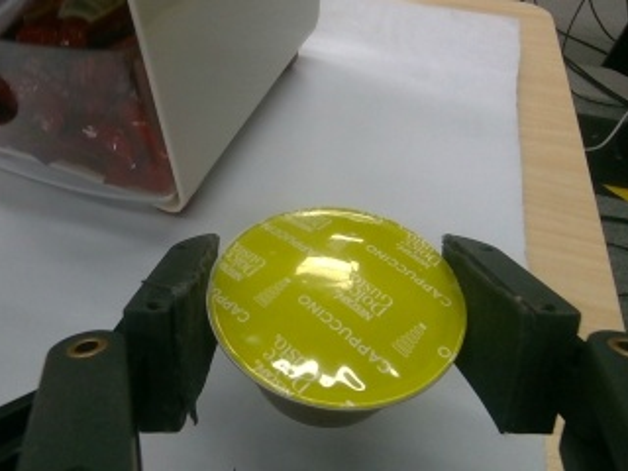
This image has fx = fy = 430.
Need depth of the capsule at x=336, y=303 from the camera. I need it in cm.
8.6
Is point x=77, y=197 more in the foreground than point x=526, y=417? Yes or no?
no
which one is more distant point x=24, y=263 or point x=495, y=287
point x=24, y=263
Please report the distance between the lens and point x=466, y=385. I need it in cm.
14.2
